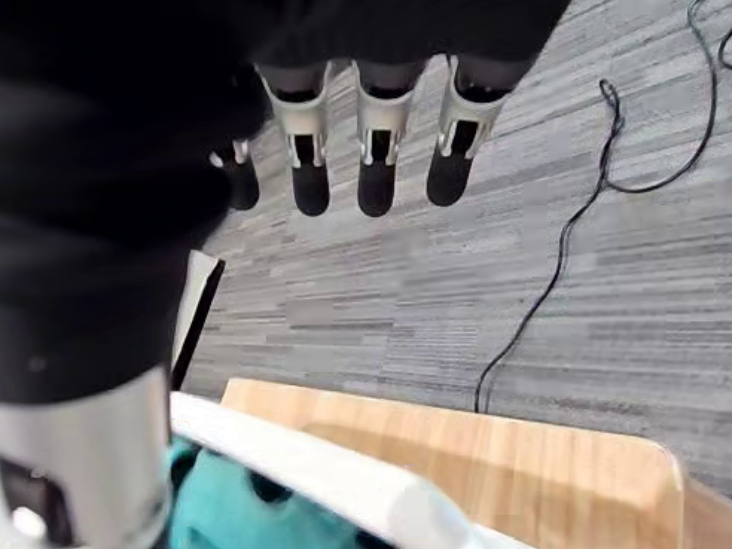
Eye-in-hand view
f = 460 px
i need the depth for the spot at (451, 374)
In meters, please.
0.950 meters
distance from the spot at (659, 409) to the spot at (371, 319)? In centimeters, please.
67.9 centimeters
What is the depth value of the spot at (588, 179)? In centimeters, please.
90.8 centimeters
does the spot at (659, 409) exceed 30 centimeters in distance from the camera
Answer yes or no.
yes
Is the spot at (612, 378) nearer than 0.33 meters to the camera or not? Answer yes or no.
no
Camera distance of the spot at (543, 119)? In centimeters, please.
104.9 centimeters
